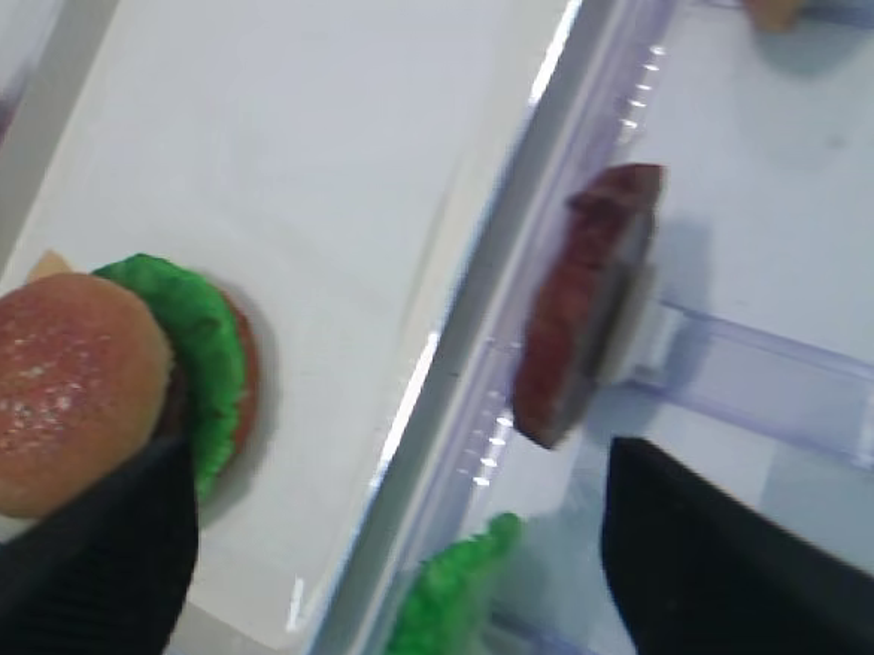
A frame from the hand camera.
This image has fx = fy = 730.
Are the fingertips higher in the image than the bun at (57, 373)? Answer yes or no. No.
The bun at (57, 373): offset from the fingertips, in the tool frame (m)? Move 0.12 m to the left, 0.04 m down and 0.13 m forward.
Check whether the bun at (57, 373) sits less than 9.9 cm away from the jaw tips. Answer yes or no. No.
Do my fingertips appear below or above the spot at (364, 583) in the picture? The fingertips appear above the spot at (364, 583) in the picture.
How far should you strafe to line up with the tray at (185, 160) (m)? Estimate: 0.10 m to the left.
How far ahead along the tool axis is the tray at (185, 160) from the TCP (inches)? Around 10 in to go.
